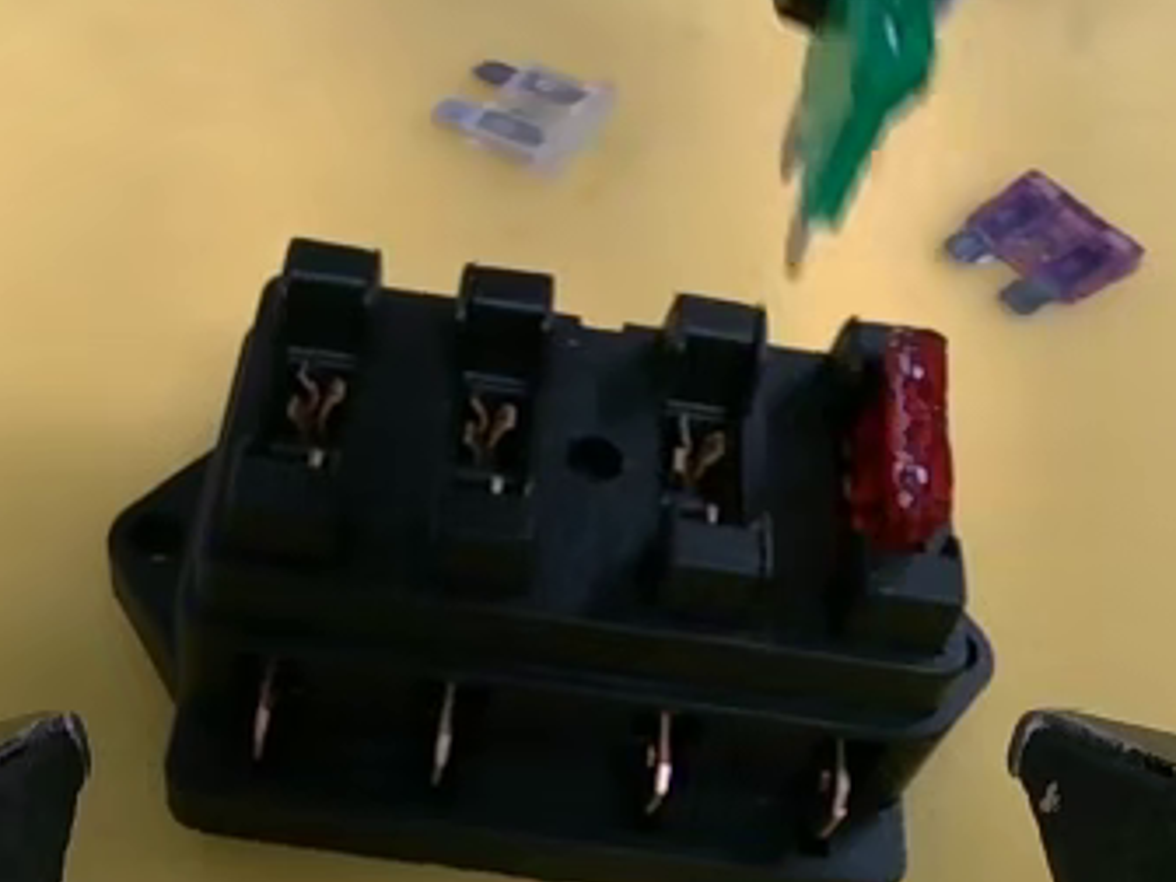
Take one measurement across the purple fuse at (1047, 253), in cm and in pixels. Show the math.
Physical size ≈ 1.8 cm
Edge pixels: (989, 205), (1094, 292)
Size in pixels = √((1094 - 989)² + (292 - 205)²) = 136 px
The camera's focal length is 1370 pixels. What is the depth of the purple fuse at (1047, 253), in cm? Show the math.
Distance from the camera = focal length · physical size / size in pixels = 1370 · 1.8 / 136 = 18.1 cm
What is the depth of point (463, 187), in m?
0.17
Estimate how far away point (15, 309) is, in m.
0.16
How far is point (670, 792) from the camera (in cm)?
12.1
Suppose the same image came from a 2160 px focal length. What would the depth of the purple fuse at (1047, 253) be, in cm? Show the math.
Distance from the camera = focal length · physical size / size in pixels = 2160 · 1.8 / 136 = 28.6 cm
